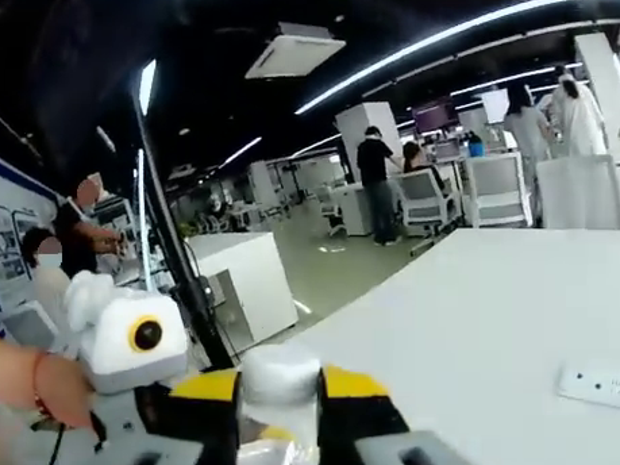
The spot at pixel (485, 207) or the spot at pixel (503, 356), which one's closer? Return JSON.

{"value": "spot at pixel (503, 356)"}

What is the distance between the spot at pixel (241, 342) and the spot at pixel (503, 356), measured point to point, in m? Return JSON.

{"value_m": 1.86}

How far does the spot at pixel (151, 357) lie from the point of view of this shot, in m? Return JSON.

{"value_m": 0.15}

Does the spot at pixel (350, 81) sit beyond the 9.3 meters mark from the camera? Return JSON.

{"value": false}

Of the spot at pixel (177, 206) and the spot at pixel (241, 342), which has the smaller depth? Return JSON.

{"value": "spot at pixel (241, 342)"}

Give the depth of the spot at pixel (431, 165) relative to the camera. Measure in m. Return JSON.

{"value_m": 2.40}

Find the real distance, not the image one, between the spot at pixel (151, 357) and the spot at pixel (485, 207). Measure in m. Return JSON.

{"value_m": 2.29}

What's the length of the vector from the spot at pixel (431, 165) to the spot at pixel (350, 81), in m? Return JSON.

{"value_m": 2.76}

